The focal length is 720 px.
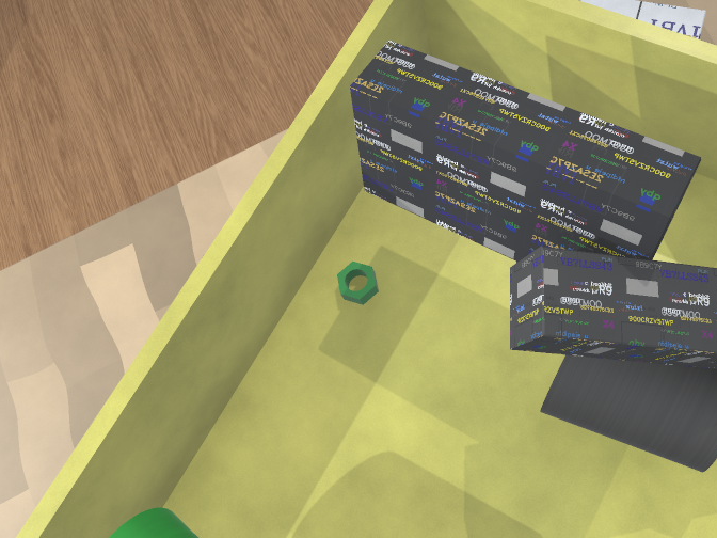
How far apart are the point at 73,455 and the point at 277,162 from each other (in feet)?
0.657

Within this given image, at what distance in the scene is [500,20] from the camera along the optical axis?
469mm

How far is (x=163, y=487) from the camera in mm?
481

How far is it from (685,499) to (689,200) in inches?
7.89

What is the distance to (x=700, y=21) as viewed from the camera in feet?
1.690

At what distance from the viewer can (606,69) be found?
45.5 cm

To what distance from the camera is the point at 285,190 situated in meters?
0.446

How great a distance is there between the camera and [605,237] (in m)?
0.356

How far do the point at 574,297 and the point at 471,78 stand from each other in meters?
0.127

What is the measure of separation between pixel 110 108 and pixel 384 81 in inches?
46.86

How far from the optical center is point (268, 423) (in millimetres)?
499

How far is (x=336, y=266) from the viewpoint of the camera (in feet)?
1.739

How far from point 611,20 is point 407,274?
212mm

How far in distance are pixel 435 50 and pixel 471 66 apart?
0.030 meters

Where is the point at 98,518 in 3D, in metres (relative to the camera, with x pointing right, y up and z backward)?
(-0.153, -0.147, -0.426)

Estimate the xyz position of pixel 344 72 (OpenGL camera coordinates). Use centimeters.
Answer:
(-0.9, 12.2, -44.6)

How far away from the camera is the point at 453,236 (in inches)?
20.47

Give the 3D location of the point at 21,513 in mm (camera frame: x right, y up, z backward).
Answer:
(-239, -174, -515)
